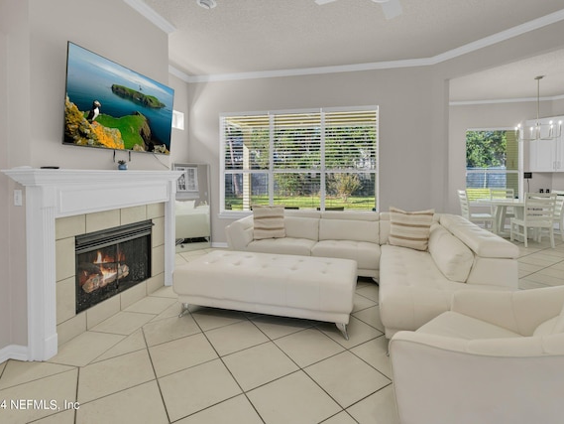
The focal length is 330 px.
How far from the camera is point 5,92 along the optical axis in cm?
228

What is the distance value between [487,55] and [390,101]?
4.35ft

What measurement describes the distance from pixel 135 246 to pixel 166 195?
0.67m

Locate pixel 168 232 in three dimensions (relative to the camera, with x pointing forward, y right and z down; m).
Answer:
(3.80, -1.30, 0.24)

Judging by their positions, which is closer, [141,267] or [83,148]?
[83,148]

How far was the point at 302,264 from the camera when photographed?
297cm

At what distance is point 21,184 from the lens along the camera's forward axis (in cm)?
224

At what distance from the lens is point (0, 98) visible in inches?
88.5

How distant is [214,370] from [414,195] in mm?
4025

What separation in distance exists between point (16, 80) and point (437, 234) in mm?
3787

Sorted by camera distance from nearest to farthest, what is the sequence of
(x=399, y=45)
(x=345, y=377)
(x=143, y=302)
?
(x=345, y=377), (x=143, y=302), (x=399, y=45)

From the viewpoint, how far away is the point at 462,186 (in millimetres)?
7443

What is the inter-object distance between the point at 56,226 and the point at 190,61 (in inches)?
136

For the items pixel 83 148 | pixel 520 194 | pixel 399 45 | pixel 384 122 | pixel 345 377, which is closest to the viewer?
pixel 345 377

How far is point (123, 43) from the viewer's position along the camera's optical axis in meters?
3.15

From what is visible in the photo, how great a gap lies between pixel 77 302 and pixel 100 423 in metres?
1.25

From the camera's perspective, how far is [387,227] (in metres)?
4.14

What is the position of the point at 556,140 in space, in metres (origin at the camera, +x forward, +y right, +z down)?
(6.86, 5.78, -1.50)

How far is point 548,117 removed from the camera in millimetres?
7013

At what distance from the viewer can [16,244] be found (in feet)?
7.55

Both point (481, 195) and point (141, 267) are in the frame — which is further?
point (481, 195)

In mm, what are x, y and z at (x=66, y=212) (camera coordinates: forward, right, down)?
(2429, -1562, 7)

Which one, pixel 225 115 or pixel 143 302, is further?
pixel 225 115
